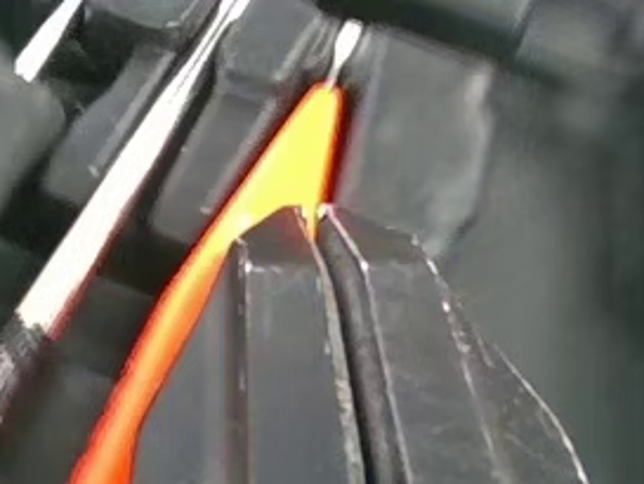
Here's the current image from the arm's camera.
The range from the camera to the surface at (218,194) is 12.7 centimeters.
Relative to the camera, the surface at (199,76) sits at a depth of 13.9 centimeters.
The segment joining the surface at (260,138) and the surface at (513,22) has a length of 6.2 centimeters.
Along the camera's viewing axis, the surface at (355,12) is 17.3 centimeters out.
Given the surface at (281,445) and the surface at (260,138), the farther one from the lens is the surface at (260,138).
The Euclidean distance from the surface at (199,76) to the surface at (281,445) measures 8.9 centimeters.
Checking the surface at (513,22) against the surface at (3,185), the farther from the camera turns out to be the surface at (513,22).
